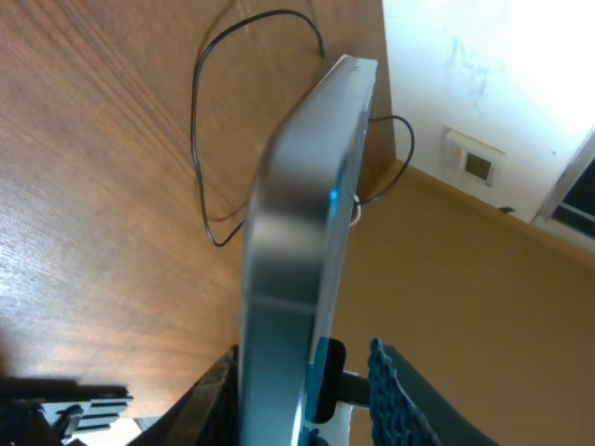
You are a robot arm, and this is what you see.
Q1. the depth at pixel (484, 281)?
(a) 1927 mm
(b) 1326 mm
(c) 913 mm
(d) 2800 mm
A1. (c)

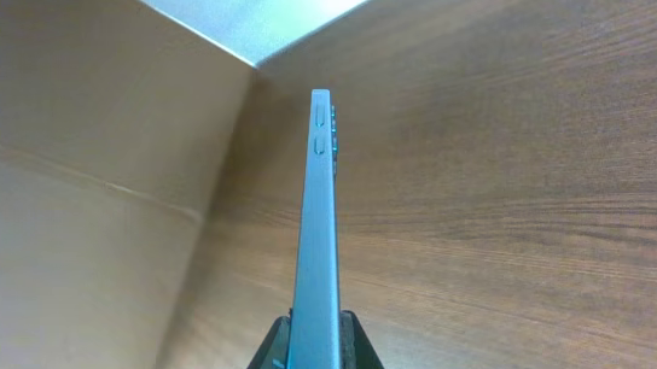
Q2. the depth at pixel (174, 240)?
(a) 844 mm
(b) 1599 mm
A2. (a)

